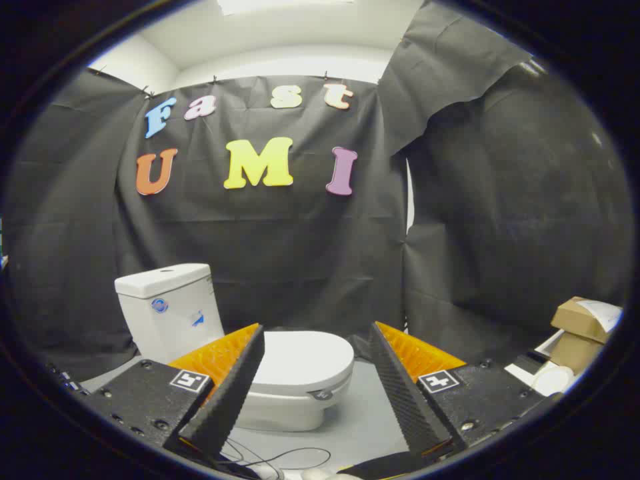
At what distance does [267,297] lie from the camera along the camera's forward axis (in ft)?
3.966

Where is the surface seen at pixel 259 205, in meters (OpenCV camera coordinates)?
(-0.324, -0.214, 1.099)

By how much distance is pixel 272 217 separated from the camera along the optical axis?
3.699 ft

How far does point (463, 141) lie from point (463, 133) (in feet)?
0.107

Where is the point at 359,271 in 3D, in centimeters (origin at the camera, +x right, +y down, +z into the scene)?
(23.4, 21.4, 124.3)

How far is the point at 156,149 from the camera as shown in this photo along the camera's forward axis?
0.912 metres

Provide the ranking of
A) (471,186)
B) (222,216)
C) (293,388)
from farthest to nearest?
1. (222,216)
2. (471,186)
3. (293,388)

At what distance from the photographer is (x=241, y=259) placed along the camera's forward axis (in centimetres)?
115.7

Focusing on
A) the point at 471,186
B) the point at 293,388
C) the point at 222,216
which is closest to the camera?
the point at 293,388

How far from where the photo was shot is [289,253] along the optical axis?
119.4 cm

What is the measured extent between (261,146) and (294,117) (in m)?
0.291

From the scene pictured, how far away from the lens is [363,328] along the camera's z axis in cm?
125.5

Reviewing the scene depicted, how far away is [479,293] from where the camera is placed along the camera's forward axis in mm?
547

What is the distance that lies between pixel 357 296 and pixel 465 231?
2.661ft

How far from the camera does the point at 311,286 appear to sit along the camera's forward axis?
1.240 m

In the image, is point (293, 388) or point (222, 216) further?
point (222, 216)

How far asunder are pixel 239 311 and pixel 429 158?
1394 mm

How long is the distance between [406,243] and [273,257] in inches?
29.40

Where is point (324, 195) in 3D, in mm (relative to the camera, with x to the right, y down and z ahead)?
(23, -280, 1144)

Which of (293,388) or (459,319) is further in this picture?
(459,319)

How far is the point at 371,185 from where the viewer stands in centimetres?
114.8

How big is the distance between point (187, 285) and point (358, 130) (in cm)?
123.7

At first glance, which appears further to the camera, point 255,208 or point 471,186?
point 255,208
